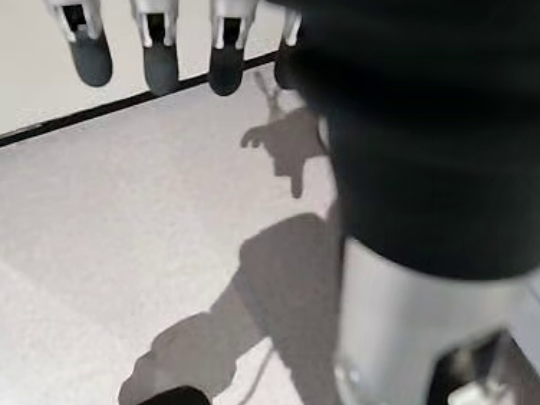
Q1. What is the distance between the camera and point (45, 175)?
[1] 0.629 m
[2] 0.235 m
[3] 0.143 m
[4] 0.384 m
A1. [1]

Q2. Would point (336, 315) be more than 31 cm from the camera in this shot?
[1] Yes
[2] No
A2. [1]

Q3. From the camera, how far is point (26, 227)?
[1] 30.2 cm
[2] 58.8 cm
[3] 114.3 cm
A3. [2]

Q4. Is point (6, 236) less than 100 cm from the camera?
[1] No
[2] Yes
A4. [2]

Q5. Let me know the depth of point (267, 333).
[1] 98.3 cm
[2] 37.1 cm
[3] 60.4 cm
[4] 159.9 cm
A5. [3]

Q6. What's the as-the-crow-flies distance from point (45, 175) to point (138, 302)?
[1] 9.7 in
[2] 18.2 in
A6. [1]

